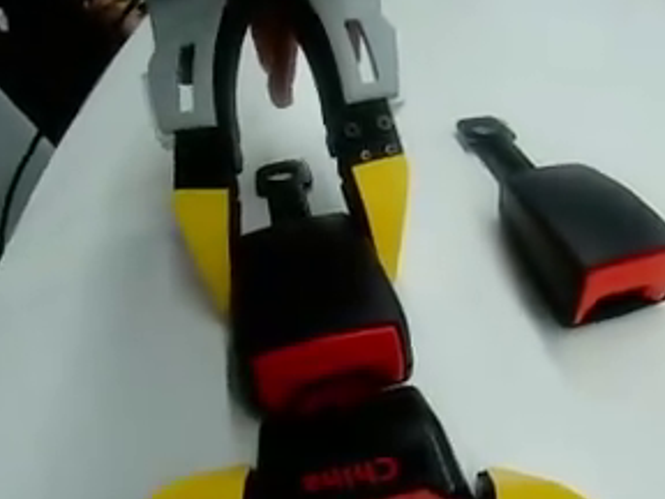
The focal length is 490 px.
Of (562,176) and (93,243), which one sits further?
(93,243)

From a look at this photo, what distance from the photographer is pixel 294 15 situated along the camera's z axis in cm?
18.5

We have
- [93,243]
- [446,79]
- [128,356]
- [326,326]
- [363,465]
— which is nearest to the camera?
[363,465]

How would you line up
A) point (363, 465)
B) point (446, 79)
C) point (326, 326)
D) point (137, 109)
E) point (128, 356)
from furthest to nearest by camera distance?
point (137, 109), point (446, 79), point (128, 356), point (326, 326), point (363, 465)

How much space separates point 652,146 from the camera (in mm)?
248

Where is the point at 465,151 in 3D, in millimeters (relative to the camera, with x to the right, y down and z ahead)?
(73, -55, 261)

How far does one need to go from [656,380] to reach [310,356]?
11.5cm

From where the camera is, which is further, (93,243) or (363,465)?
(93,243)

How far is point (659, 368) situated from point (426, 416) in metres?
0.09

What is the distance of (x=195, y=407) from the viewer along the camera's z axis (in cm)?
15.2

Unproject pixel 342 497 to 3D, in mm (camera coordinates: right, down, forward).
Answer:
(2, 55, 98)

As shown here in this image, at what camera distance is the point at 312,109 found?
327mm

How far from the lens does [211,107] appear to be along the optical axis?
17.3 cm

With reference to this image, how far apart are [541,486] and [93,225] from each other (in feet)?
0.82

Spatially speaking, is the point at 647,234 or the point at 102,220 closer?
the point at 647,234

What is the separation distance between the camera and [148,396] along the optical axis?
15.7cm

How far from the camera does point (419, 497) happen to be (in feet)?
0.32

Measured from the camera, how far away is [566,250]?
15.1 centimetres

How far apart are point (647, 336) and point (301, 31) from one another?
17.9 centimetres

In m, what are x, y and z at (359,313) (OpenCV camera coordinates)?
(0.008, 0.018, 0.138)

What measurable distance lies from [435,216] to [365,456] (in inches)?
5.26

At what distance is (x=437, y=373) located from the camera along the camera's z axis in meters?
0.15

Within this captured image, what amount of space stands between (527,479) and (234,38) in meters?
0.18
